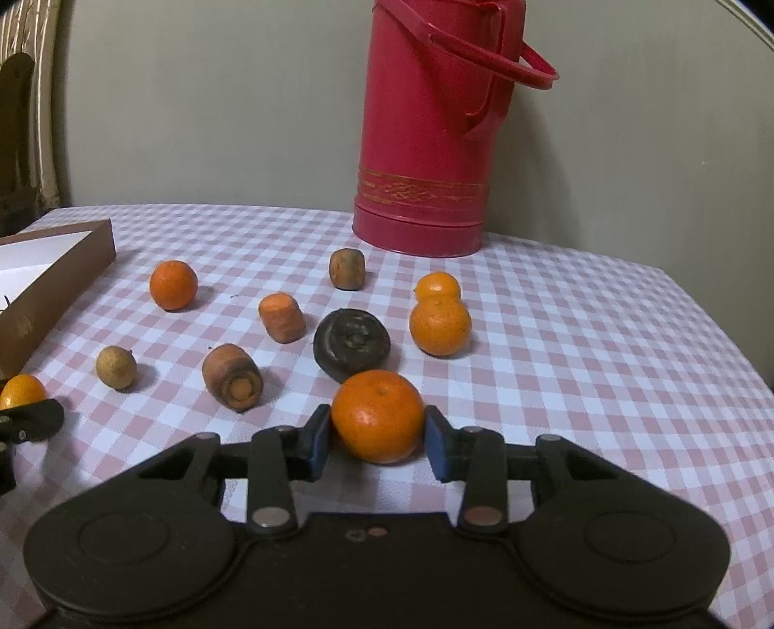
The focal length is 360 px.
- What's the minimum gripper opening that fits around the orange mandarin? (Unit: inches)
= 1.4
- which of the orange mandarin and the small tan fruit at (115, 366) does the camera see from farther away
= small tan fruit
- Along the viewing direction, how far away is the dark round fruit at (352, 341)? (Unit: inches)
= 7.6
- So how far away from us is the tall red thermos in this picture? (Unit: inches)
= 11.7
